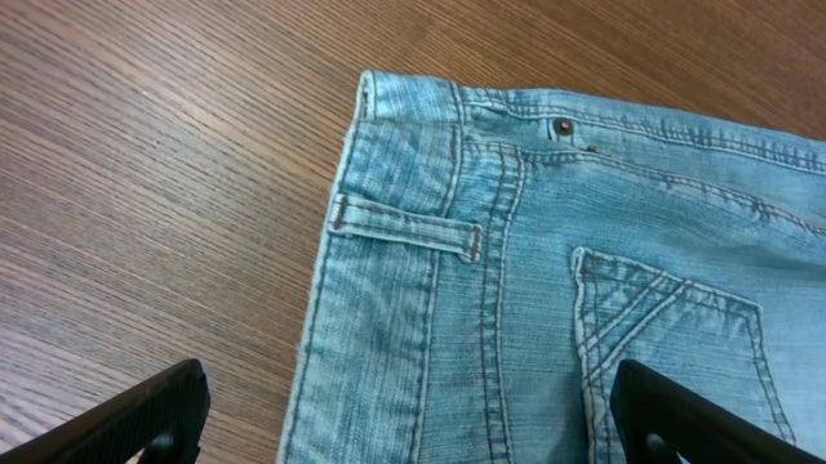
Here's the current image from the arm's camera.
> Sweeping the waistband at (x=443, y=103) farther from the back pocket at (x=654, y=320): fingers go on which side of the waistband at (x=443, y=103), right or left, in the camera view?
right
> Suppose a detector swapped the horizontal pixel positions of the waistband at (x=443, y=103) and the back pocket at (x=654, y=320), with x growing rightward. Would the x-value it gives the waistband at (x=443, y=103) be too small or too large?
too large
